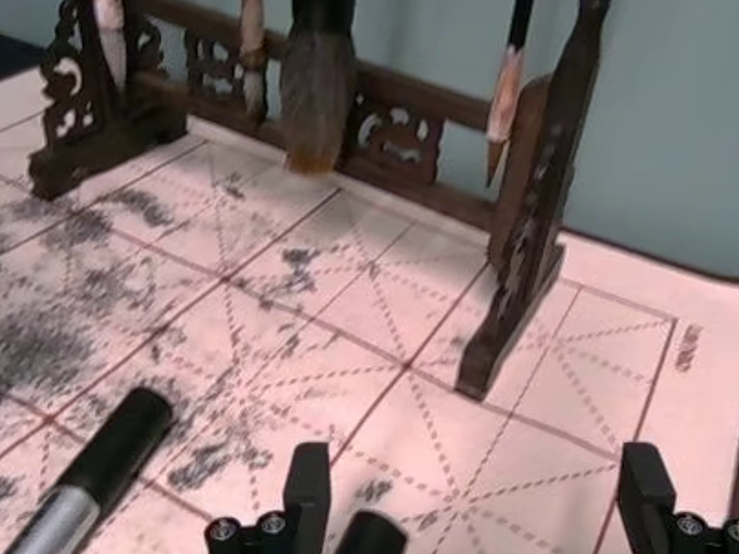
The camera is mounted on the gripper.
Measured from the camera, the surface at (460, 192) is 31.3cm away.
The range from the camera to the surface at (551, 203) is 28.0cm.
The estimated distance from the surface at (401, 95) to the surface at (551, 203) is 7.7cm.
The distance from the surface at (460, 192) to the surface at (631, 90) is 11.7cm.
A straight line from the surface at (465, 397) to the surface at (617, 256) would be 13.7cm long.
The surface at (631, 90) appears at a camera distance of 35.2cm.
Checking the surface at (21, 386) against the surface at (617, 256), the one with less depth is the surface at (21, 386).
